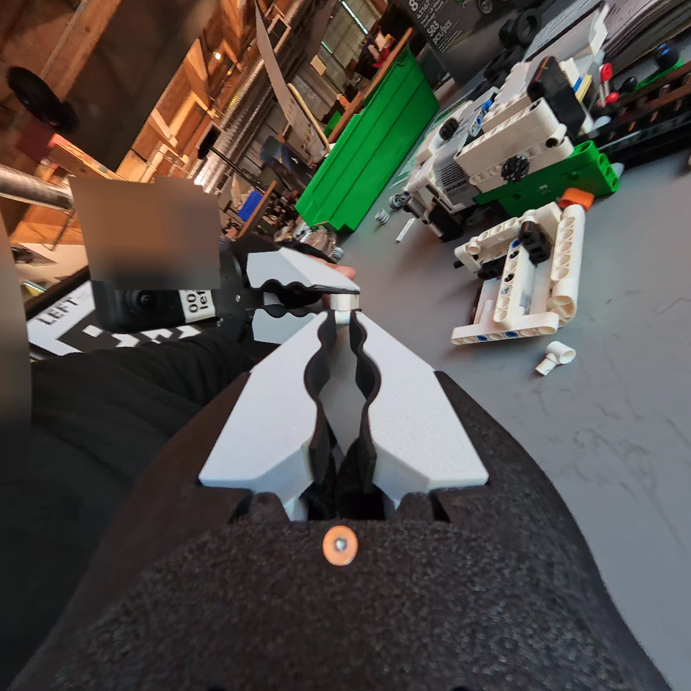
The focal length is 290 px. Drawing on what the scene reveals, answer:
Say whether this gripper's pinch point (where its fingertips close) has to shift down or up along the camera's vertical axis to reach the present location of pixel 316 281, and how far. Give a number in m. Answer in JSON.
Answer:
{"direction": "up", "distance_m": 0.020}

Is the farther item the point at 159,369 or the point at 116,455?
the point at 159,369

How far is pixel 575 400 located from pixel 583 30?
0.19m

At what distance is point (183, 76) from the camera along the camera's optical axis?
4.66m

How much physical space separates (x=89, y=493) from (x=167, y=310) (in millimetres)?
154

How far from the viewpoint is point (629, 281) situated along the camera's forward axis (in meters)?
0.13

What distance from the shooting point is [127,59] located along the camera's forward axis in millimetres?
2981

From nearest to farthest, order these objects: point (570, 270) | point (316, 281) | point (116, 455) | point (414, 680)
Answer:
point (414, 680)
point (570, 270)
point (316, 281)
point (116, 455)

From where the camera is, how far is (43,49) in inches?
106.22

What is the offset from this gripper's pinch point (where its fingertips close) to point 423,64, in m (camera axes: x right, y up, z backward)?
(0.158, 0.551, -0.432)

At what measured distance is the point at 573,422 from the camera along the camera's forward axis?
0.383 ft

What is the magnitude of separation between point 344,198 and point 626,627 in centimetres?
56.0

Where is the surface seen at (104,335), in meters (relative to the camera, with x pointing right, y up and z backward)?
(-0.461, 0.020, -0.554)

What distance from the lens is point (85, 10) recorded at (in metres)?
2.69

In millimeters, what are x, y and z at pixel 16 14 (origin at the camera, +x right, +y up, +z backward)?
(-2908, 2921, -2562)

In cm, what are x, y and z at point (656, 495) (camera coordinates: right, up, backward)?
(9.6, -4.6, -9.0)

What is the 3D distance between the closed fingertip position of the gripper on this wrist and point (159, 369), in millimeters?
335

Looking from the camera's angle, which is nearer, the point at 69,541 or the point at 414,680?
the point at 414,680

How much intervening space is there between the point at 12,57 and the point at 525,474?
4827 millimetres

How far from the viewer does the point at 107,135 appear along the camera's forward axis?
3101mm

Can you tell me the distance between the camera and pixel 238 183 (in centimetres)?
322.1

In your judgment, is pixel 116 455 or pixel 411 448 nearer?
pixel 411 448

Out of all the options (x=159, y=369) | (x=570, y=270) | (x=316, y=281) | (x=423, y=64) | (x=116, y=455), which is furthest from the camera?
(x=423, y=64)

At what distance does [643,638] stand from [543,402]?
75 mm

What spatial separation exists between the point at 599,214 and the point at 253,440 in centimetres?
20.3

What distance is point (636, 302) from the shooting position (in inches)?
4.76

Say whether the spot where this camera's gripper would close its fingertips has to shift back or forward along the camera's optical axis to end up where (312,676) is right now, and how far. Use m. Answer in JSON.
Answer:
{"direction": "back", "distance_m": 0.115}
